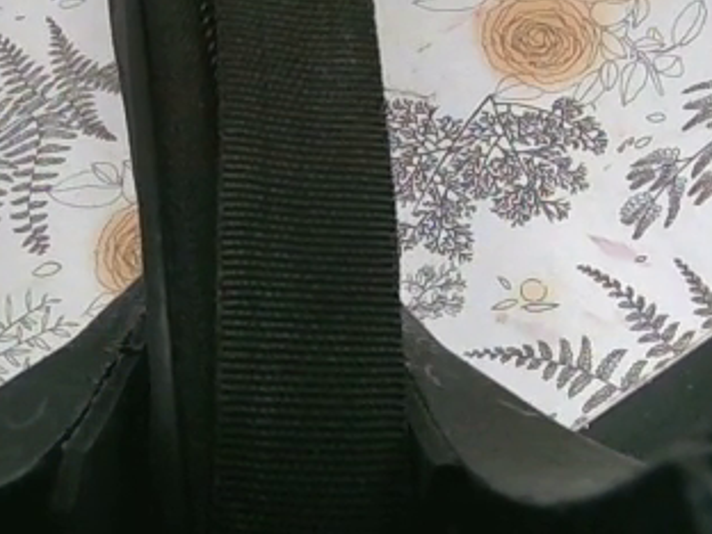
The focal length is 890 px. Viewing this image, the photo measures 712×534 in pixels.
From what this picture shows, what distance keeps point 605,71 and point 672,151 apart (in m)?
0.03

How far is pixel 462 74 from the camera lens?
0.30 meters

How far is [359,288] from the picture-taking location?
0.10 m

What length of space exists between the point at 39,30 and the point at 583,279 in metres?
0.21

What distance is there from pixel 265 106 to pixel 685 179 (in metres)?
0.21

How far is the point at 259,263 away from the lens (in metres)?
0.09

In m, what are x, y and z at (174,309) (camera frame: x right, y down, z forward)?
(-0.021, 0.005, 0.101)

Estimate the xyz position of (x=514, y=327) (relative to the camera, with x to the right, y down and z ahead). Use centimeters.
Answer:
(4.5, 1.7, 26.7)

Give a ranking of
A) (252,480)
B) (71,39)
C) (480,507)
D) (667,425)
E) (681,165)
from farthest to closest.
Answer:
(71,39) → (681,165) → (667,425) → (252,480) → (480,507)

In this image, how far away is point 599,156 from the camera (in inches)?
11.21

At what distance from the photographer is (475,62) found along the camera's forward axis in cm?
29.9

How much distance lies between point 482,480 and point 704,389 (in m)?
0.21

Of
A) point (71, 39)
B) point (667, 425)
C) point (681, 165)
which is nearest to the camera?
point (667, 425)

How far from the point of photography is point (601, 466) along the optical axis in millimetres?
77

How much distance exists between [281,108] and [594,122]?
21.0 centimetres

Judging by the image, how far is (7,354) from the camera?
0.27 m

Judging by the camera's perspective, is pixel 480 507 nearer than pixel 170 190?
Yes

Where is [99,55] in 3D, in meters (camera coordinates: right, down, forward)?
(-0.092, -0.075, 0.306)

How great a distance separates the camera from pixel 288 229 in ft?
0.31

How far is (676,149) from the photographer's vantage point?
285mm

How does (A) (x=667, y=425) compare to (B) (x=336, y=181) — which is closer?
(B) (x=336, y=181)

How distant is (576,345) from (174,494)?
186mm
